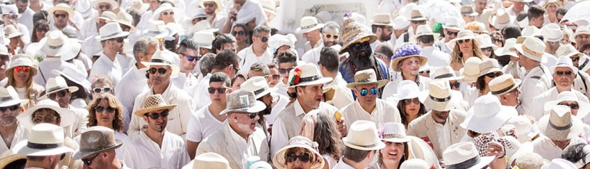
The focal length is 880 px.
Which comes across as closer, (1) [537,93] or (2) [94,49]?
(1) [537,93]

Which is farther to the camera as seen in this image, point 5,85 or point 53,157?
point 5,85

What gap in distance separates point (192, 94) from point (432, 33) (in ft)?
9.61

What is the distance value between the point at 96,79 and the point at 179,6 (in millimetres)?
6759

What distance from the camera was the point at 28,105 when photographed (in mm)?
7152

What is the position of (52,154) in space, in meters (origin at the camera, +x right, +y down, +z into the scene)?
(-1.33, 0.38, 4.89)

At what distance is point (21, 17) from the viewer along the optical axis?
41.9 feet

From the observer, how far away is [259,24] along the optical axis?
1080 centimetres

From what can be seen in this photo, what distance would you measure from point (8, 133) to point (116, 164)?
1.56m

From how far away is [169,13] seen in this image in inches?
467

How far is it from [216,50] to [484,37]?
280 centimetres

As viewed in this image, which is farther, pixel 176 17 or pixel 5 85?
pixel 176 17

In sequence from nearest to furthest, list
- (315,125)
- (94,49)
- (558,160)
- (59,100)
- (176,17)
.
(558,160)
(315,125)
(59,100)
(94,49)
(176,17)

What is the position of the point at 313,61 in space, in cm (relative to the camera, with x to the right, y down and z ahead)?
(19, -23, 898)

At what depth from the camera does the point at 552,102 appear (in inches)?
258

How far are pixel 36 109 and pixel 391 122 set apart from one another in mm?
2500

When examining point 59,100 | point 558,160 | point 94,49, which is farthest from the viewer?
point 94,49

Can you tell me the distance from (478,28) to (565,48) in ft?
6.10

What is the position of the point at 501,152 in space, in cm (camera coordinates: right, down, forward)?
(126, 41, 530)

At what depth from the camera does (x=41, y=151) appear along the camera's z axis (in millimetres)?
4894

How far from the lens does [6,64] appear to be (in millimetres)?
8257

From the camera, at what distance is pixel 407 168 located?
4868mm

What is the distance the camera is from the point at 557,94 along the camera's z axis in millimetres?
6973
